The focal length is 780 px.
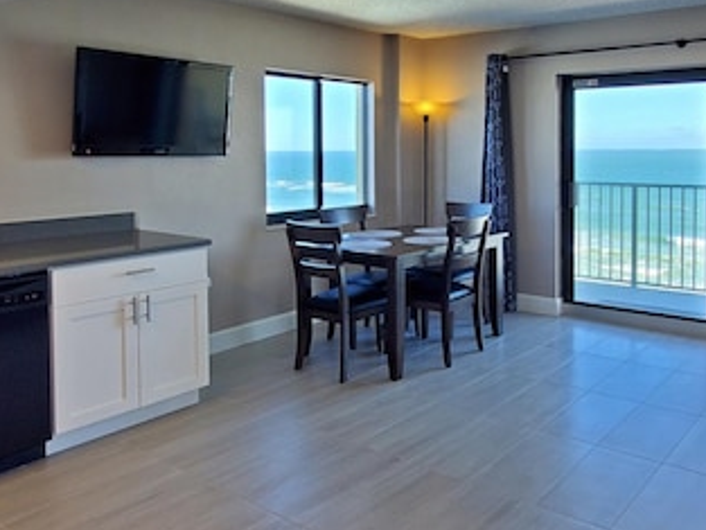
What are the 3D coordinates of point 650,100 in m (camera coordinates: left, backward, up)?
(-2.17, -5.46, 1.21)

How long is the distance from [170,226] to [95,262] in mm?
1347

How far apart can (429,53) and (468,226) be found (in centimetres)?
243

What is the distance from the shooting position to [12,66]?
4185 millimetres

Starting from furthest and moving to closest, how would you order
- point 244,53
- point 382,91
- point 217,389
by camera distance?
point 382,91, point 244,53, point 217,389

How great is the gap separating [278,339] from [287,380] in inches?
39.1

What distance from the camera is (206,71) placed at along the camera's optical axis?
489 centimetres

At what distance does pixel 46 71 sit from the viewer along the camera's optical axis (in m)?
4.32

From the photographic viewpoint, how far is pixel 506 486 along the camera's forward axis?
9.87ft

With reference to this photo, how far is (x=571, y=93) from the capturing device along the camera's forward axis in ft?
19.3

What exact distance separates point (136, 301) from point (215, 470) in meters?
0.93

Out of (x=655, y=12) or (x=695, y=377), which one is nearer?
(x=695, y=377)

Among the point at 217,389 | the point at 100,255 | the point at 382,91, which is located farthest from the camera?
the point at 382,91

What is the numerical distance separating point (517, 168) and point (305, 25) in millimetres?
1948

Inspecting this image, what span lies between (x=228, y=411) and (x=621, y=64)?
11.8 ft

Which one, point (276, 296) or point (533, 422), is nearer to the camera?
point (533, 422)

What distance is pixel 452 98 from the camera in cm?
646

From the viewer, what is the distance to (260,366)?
4.86m

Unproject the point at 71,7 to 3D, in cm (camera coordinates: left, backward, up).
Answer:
(147, -440, 136)

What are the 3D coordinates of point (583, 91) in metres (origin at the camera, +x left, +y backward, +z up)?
(-1.78, -5.84, 1.34)

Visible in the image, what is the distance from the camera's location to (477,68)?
247 inches

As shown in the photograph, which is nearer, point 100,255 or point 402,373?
point 100,255

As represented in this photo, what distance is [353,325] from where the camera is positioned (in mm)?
5326
